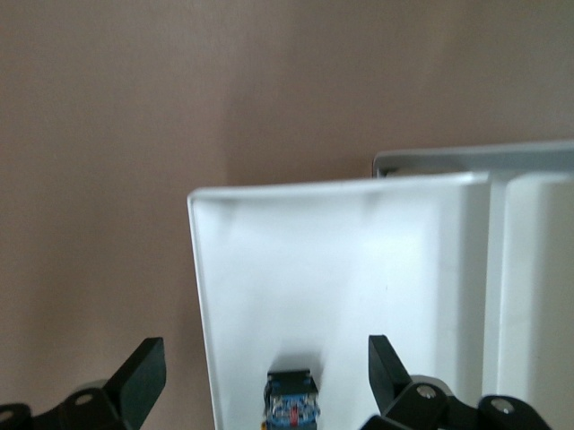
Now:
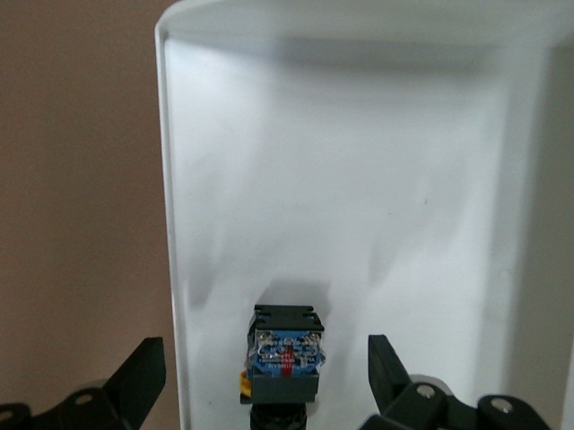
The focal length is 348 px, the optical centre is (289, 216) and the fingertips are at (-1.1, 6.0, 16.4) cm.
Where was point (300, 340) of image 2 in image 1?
[302, 401]
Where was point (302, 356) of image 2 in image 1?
[304, 412]
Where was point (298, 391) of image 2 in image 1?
out of view
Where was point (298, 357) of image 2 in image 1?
[301, 413]
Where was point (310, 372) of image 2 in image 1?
[310, 421]
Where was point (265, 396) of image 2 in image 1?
out of view
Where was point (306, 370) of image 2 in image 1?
[307, 421]
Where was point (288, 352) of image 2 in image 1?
[293, 409]
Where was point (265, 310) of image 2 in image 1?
[276, 376]
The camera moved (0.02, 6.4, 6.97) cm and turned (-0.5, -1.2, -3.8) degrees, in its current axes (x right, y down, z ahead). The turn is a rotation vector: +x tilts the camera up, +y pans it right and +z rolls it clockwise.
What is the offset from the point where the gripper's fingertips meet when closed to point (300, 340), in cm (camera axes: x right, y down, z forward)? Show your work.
Same point in image 1: (302, 401)
Lens distortion: small
Without the rotation = (302, 401) rotated by (0.5, 1.2, 3.8) degrees = (297, 398)
Parallax in y = 398 - 340 = 58 px
Pixels from centre = 398 - 216 = 182 px
Depth = (focal length * move down - pixels from centre * move ahead) / parallax = (348 * 6.4 - 182 * 6.97) / 58 = (2227.2 - 1268.54) / 58 = 958.66 / 58 = 16.5 cm
Right of the camera = (x - centre x) * depth / focal length = (300 - 289) * 16.5 / 348 = 0.5 cm
Down from the camera = (y - centre y) * depth / focal length = (340 - 216) * 16.5 / 348 = 5.9 cm
Offset = (right, down, depth) - fingertips = (0.5, 5.9, 16.5) - (-1.1, 6.0, 16.4) = (1.6, -0.1, 0.1) cm
Between the fingers? yes
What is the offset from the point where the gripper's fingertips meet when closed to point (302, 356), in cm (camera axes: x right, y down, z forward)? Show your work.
Same point in image 1: (304, 412)
Lens distortion: small
Without the rotation = (304, 412) rotated by (0.5, 1.2, 3.8) degrees = (298, 409)
Parallax in y = 409 - 356 = 53 px
Pixels from centre = 409 - 216 = 193 px
Depth = (focal length * move down - pixels from centre * move ahead) / parallax = (348 * 6.4 - 193 * 6.97) / 53 = (2227.2 - 1345.21) / 53 = 881.99 / 53 = 16.6 cm
Right of the camera = (x - centre x) * depth / focal length = (302 - 289) * 16.6 / 348 = 0.6 cm
Down from the camera = (y - centre y) * depth / focal length = (356 - 216) * 16.6 / 348 = 6.7 cm
Offset = (right, down, depth) - fingertips = (0.6, 6.7, 16.6) - (-1.1, 6.0, 16.4) = (1.7, 0.7, 0.2) cm
Between the fingers? yes
